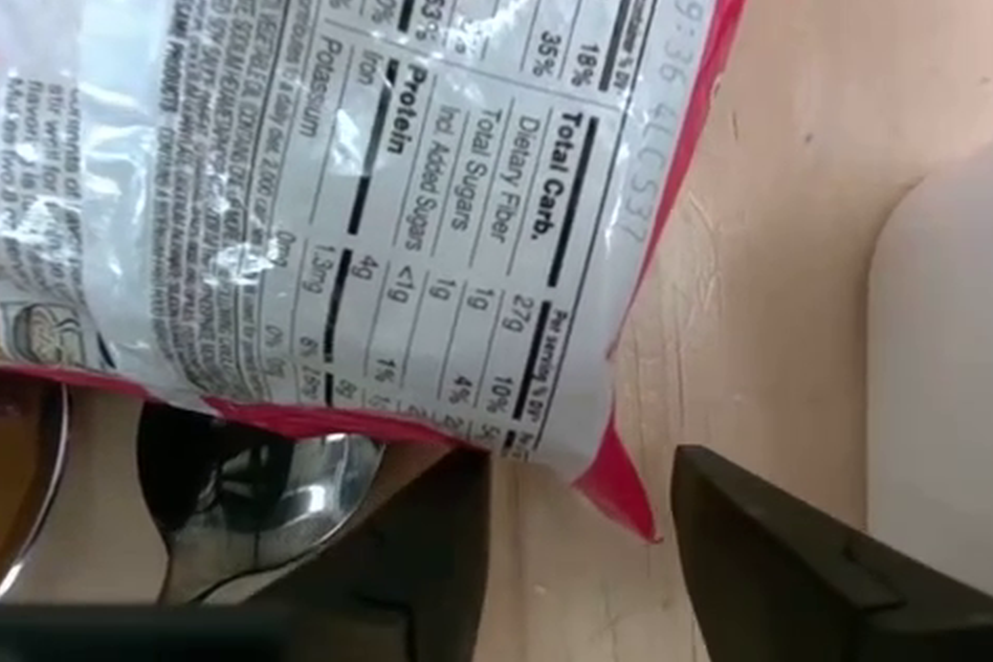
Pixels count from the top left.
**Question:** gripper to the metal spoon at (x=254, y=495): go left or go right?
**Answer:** left

